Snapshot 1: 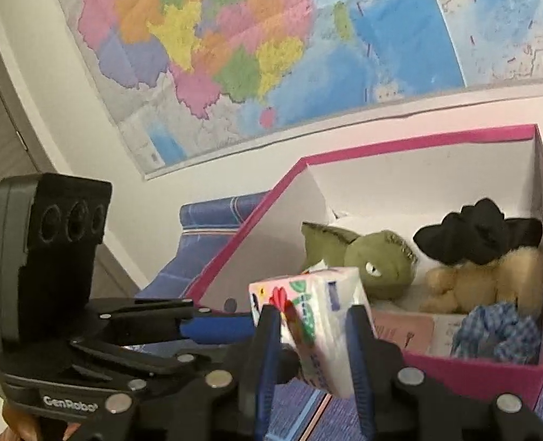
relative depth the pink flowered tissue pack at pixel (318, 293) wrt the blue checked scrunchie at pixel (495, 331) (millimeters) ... -63
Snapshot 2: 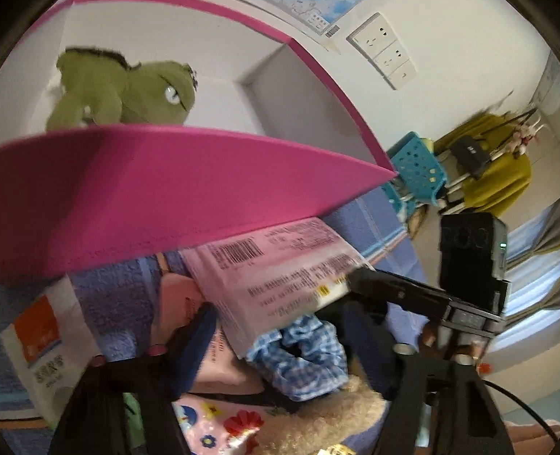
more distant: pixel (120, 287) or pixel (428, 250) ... pixel (428, 250)
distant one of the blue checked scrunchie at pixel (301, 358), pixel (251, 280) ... pixel (251, 280)
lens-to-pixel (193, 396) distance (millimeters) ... 83
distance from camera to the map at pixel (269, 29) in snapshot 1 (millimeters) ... 367
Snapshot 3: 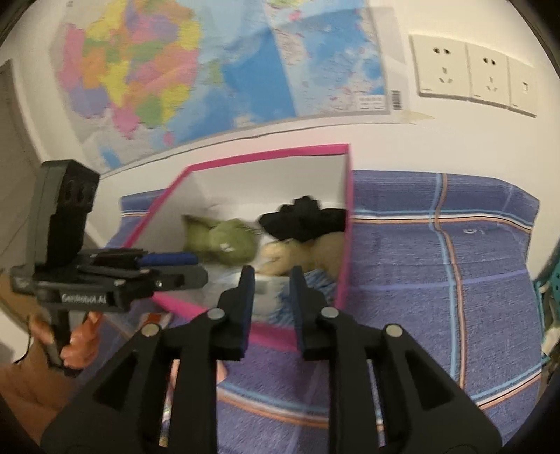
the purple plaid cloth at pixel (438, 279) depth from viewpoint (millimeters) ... 198
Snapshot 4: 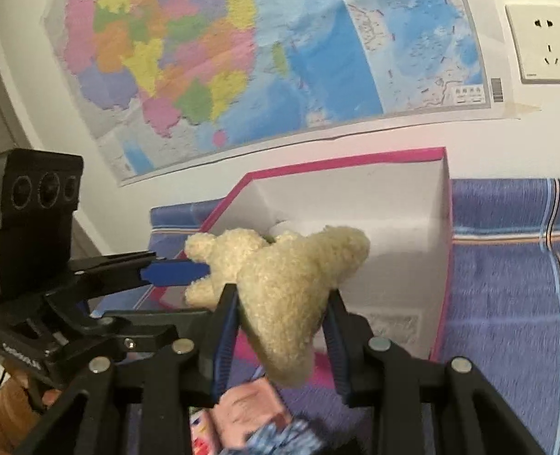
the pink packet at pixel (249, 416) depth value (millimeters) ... 228
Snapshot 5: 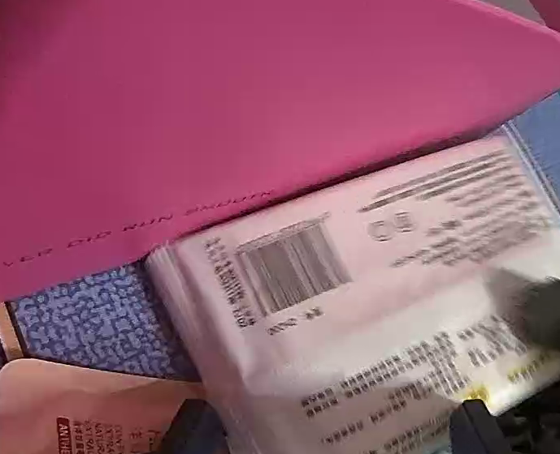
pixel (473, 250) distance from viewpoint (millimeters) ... 140
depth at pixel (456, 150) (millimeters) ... 160
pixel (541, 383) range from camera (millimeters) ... 123
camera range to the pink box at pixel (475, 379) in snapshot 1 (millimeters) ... 126
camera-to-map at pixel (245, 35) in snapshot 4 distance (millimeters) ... 307
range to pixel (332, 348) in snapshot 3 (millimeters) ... 65
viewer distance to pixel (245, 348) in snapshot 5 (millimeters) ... 121
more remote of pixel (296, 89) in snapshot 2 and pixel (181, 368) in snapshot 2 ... pixel (296, 89) in snapshot 2
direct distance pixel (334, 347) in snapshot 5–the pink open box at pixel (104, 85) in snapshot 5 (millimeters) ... 86
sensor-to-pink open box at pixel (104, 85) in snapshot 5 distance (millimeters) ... 59
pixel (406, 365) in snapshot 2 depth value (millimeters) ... 58
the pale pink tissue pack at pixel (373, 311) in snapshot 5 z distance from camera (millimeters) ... 126
